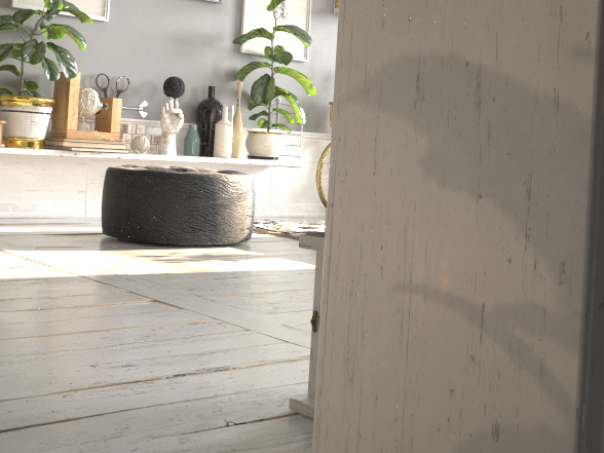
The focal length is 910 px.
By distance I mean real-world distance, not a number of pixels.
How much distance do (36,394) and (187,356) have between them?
422 millimetres

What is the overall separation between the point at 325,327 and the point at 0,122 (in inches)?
153

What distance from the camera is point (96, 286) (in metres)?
2.95

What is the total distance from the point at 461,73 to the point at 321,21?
548 centimetres

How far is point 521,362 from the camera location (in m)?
1.03

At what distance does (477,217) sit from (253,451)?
608 millimetres

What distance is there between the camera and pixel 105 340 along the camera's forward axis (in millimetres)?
2198

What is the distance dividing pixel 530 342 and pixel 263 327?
1.48m

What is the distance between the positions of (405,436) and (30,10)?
4067mm

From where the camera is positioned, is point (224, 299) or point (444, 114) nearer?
point (444, 114)

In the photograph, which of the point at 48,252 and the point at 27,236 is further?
the point at 27,236

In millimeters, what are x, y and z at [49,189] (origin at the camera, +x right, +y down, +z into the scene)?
(-1447, -216, 5274)

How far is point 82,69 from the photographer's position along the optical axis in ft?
17.4

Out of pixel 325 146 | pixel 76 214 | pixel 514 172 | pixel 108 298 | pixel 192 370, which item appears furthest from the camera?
pixel 325 146

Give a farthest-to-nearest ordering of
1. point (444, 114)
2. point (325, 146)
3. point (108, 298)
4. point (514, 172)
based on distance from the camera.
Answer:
point (325, 146)
point (108, 298)
point (444, 114)
point (514, 172)

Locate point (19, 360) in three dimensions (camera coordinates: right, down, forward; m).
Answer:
(-0.59, 0.28, 1.97)

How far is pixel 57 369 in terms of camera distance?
1898 millimetres

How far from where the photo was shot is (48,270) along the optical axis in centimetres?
322

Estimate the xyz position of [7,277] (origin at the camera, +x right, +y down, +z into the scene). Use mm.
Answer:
(-956, 163, 3022)

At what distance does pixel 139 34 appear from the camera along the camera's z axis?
217 inches

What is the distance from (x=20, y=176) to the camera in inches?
203

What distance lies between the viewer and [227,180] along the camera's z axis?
165 inches

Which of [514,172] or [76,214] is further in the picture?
[76,214]
